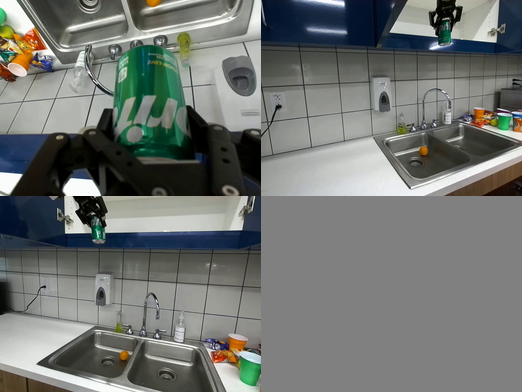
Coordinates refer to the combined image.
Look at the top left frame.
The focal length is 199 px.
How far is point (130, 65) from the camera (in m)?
0.154
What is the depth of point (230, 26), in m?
0.722
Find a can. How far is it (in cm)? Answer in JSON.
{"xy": [148, 81], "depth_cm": 13.8}
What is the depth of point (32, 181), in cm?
8.4
